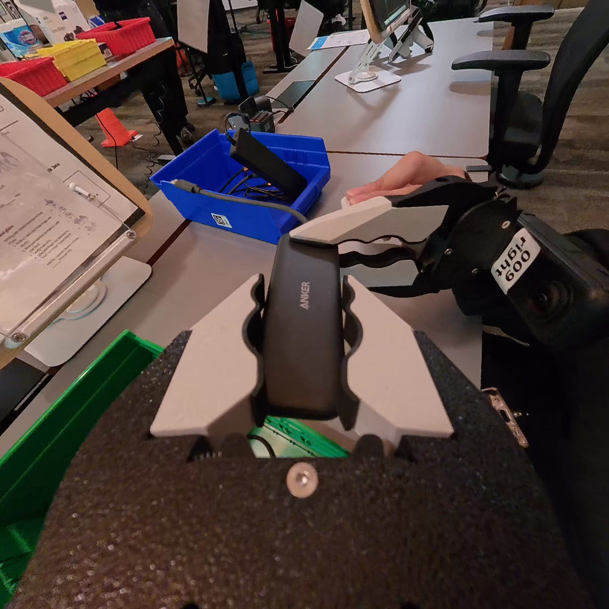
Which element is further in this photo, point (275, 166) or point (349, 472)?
point (275, 166)

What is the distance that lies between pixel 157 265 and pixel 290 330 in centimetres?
50.2

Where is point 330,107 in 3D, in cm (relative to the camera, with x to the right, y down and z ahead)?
(8.6, -64.7, 83.7)

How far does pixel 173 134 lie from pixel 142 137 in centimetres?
107.1

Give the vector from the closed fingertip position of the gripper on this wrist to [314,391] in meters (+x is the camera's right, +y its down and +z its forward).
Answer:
(0.004, 0.047, -0.056)

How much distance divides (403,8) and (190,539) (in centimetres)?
126.8

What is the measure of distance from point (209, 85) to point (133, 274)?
4399 millimetres

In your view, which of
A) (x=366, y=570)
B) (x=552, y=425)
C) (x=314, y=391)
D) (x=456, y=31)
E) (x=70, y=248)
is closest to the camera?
(x=366, y=570)

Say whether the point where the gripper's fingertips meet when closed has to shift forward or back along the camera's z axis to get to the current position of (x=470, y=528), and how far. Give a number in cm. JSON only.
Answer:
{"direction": "back", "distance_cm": 10.9}

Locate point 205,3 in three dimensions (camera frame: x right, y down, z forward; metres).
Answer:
(-0.923, -2.799, 2.380)

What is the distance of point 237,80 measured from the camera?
2.780 m

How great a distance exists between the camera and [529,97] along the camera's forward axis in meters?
1.093

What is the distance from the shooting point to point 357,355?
0.084 metres

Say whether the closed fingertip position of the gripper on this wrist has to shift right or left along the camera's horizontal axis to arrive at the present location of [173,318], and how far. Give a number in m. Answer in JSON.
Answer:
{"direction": "left", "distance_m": 0.221}

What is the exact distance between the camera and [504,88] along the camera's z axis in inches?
30.96

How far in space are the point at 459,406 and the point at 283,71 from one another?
4.648 metres

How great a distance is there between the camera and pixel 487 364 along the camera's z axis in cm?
34.6

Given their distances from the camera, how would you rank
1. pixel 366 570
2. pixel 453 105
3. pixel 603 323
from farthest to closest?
pixel 453 105 > pixel 603 323 > pixel 366 570

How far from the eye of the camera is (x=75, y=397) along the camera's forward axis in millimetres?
269

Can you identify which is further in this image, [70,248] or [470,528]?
[70,248]

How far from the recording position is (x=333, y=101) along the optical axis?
2.822 ft

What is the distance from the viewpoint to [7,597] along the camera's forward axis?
195 mm

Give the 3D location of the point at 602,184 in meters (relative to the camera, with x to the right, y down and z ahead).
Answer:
(1.718, -0.692, 1.473)

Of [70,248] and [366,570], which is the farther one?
[70,248]

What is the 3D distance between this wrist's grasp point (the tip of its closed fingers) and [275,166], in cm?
41.3

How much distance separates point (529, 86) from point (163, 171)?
10.896ft

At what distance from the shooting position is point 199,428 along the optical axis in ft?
0.206
